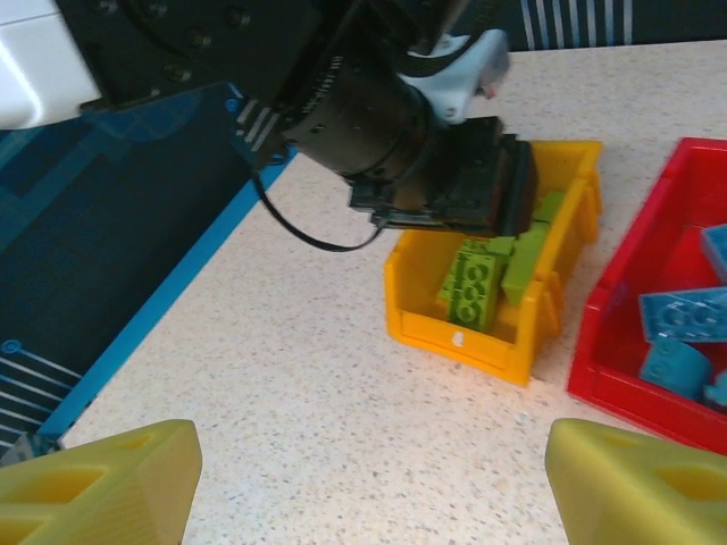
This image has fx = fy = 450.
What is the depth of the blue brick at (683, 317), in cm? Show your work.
True span ≈ 3.1 cm
Opposite edges: (683, 291), (683, 340)
Span in the image = 340 − 291 = 49 px
Distance = focal length × true span / span in the image = 450 × 3.1 / 49 = 28.5 cm
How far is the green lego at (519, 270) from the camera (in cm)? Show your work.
True span ≈ 6.8 cm
Opposite edges: (508, 301), (537, 223)
Span in the image = √((537 − 508)² + (301 − 223)²) = 83 px
Distance = focal length × true span / span in the image = 450 × 6.8 / 83 = 36.9 cm
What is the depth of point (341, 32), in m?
0.16
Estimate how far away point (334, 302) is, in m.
0.46
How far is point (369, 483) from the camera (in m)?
0.34
